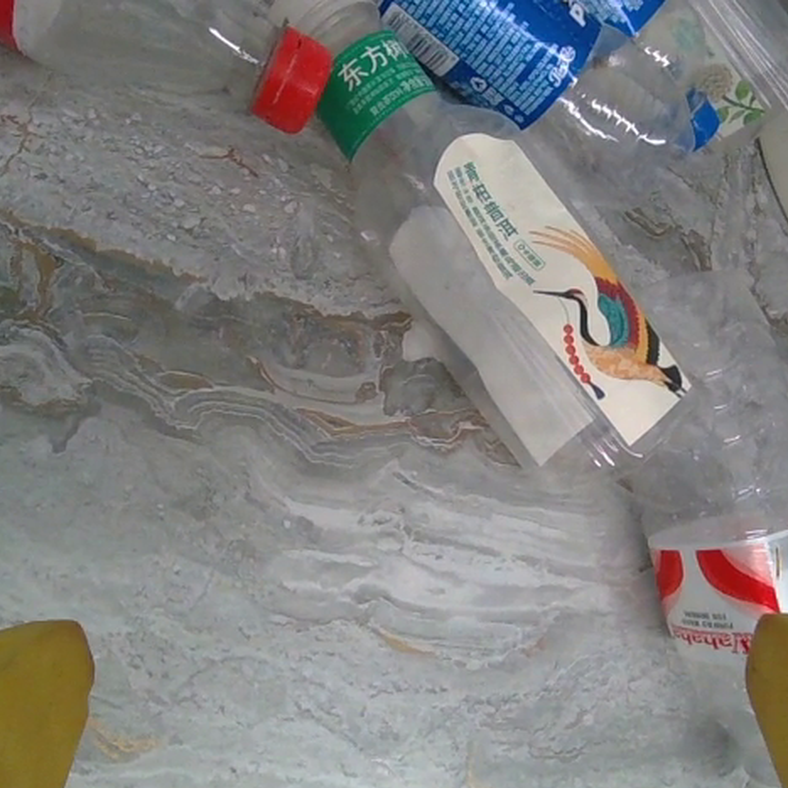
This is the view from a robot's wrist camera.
Where is the crane-labelled bottle at column 550, row 287 relative to my fingertips, in my own frame?
[A] 1.8 inches left, 0.5 inches up, 5.9 inches forward [B] 1.8 inches right, 0.5 inches up, 5.9 inches forward
[B] 1.8 inches right, 0.5 inches up, 5.9 inches forward
